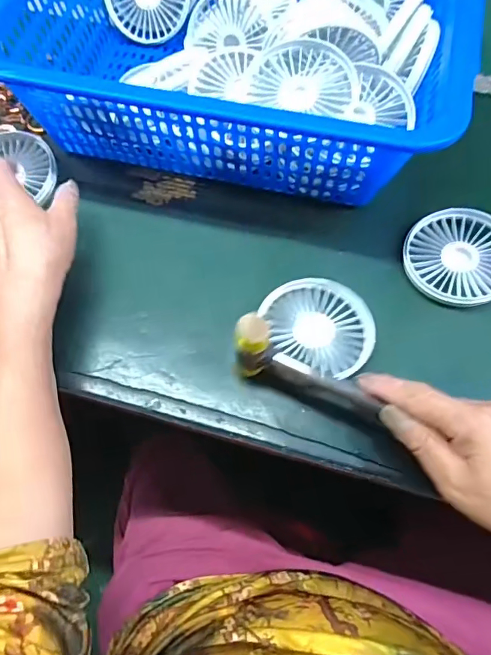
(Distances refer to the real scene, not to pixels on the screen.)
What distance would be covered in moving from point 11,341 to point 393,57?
1.236ft

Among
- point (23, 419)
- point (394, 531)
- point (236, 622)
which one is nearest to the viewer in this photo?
point (23, 419)

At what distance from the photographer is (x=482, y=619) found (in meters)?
0.494

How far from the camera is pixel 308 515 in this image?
23.50 inches

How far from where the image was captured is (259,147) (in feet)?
1.235

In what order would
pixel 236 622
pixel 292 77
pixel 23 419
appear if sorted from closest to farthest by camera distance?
pixel 23 419
pixel 236 622
pixel 292 77

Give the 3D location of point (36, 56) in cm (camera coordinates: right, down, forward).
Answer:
(-18.5, -23.7, 42.1)

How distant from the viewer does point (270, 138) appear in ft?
1.199

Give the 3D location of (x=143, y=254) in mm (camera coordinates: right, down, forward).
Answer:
(-90, -62, 411)

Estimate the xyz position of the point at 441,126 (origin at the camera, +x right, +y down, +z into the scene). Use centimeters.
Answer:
(13.1, -13.4, 33.6)

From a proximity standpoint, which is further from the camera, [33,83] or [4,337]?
[33,83]

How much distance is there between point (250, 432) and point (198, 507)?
311mm

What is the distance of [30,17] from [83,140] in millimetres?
106

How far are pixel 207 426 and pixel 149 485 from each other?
1.094 feet

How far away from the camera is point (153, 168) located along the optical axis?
0.442m

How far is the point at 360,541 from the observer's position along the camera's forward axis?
22.75 inches

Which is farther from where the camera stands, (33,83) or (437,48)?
(437,48)

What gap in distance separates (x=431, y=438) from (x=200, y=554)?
0.317 metres

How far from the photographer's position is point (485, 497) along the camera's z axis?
26.0cm

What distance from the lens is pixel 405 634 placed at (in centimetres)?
34.1

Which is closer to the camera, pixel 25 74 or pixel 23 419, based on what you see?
pixel 23 419

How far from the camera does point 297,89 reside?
381mm

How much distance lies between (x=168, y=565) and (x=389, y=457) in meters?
0.286
